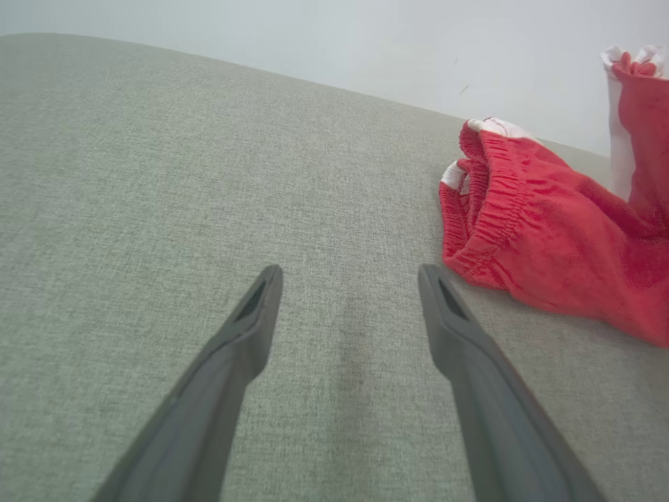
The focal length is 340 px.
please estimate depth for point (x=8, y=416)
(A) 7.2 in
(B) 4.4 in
(B) 4.4 in
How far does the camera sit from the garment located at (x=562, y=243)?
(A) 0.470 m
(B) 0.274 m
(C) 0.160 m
(C) 0.160 m
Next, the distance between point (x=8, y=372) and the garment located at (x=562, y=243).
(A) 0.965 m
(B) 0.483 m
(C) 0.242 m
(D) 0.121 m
(C) 0.242 m
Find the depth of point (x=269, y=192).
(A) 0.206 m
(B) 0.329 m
(A) 0.206 m
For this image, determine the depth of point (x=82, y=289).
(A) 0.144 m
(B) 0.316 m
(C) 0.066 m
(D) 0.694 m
(A) 0.144 m
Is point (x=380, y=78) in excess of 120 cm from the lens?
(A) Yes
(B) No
(B) No
